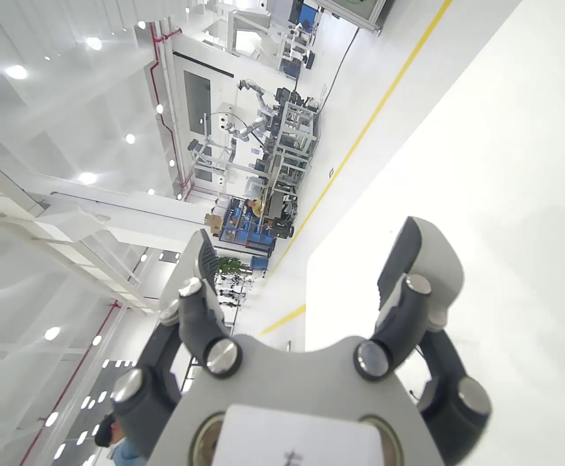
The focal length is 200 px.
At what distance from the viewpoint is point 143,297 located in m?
5.789

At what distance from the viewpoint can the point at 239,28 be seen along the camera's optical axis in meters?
4.896

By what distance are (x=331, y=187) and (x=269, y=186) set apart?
201.5 cm

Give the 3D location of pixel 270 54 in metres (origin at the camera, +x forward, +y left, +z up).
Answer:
(5.157, 0.752, 4.283)

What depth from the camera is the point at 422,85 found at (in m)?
1.487

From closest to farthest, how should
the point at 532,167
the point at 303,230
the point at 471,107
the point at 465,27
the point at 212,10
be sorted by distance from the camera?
the point at 532,167 → the point at 471,107 → the point at 465,27 → the point at 303,230 → the point at 212,10

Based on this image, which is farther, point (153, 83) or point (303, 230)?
point (153, 83)

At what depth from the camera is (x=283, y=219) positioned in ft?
14.449

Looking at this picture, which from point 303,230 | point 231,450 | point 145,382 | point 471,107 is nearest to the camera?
point 231,450

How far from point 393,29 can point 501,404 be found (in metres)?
3.106

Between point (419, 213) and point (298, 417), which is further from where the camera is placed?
point (419, 213)

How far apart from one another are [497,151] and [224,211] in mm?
5197

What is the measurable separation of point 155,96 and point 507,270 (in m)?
7.296

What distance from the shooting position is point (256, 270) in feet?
18.259

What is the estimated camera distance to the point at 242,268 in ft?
18.744

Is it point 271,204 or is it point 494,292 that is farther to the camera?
point 271,204

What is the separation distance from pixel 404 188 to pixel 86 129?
5.827m

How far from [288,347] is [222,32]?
7349 millimetres

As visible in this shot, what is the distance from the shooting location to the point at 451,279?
0.260 ft

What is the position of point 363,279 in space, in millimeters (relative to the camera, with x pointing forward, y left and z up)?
(477, -157, -151)

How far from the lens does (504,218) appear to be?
243 mm

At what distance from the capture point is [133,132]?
4.932m

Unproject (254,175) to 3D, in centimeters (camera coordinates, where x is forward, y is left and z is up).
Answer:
(499.0, 112.9, 108.2)
